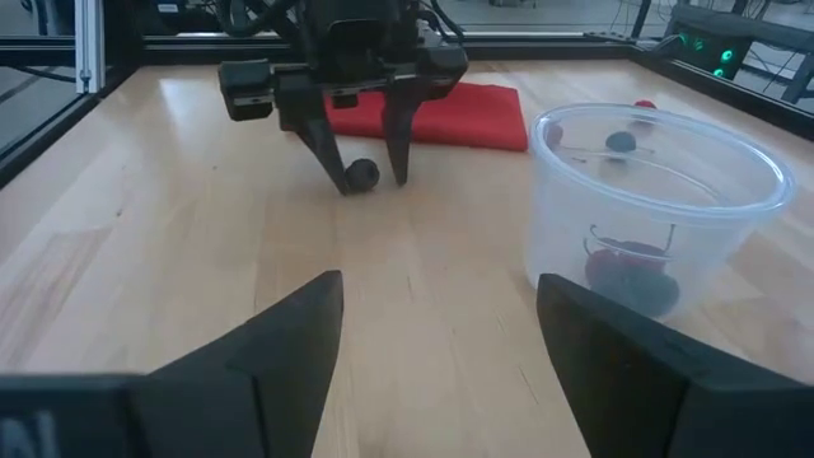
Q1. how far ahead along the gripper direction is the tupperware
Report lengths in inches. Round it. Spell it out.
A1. Two inches.

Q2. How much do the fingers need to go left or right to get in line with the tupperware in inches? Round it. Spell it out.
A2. Right: three inches.

